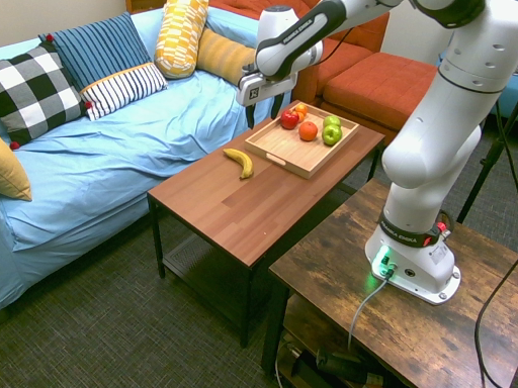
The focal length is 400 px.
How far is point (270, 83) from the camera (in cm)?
111.1
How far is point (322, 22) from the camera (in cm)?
80.5
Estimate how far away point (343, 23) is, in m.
0.80
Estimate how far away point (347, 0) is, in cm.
77.5
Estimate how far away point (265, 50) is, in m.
0.91
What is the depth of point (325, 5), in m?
0.79
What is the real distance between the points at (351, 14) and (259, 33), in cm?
28.2
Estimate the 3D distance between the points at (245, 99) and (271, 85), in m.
0.09
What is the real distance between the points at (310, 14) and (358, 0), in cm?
9.6
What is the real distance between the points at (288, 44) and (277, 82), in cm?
25.8
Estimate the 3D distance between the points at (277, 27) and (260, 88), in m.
0.18
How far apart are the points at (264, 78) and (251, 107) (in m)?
0.09
